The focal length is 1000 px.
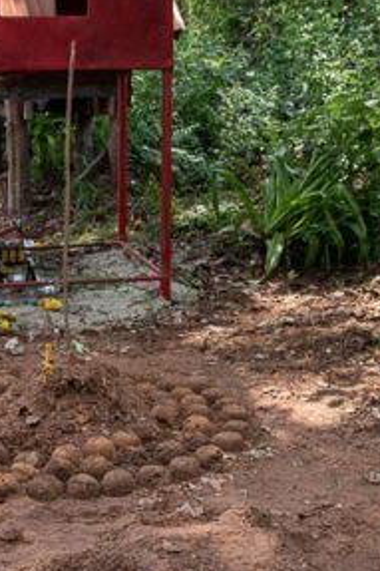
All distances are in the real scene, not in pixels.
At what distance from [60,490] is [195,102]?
226 inches

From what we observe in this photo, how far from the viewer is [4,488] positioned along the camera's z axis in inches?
143

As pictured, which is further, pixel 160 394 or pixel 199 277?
pixel 199 277

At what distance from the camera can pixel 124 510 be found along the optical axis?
11.6 ft

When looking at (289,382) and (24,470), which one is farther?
(289,382)

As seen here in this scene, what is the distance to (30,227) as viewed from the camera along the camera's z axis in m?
8.39

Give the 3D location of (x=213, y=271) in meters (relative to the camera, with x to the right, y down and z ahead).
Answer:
(0.16, -0.09, 7.04)

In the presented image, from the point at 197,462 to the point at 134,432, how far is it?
12.6 inches

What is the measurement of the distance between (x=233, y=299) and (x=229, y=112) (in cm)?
237

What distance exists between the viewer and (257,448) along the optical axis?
414 centimetres

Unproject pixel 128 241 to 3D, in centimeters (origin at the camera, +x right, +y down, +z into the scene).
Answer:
(-47, -33, 757)

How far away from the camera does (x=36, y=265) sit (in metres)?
7.27

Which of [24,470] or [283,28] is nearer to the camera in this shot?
[24,470]

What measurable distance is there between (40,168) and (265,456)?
6037mm

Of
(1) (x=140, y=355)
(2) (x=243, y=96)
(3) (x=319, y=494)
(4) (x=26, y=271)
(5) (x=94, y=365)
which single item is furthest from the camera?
(2) (x=243, y=96)

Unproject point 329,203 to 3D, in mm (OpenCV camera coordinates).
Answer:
(928, -541, 6845)

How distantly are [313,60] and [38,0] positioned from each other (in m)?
2.18

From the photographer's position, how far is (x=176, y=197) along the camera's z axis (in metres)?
8.59

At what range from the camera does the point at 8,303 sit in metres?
6.27

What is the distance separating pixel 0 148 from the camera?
10.2m

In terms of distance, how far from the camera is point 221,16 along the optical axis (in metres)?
11.1

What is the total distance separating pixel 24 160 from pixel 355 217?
110 inches

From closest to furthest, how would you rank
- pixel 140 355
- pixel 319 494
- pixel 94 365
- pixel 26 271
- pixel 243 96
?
pixel 319 494 → pixel 94 365 → pixel 140 355 → pixel 26 271 → pixel 243 96
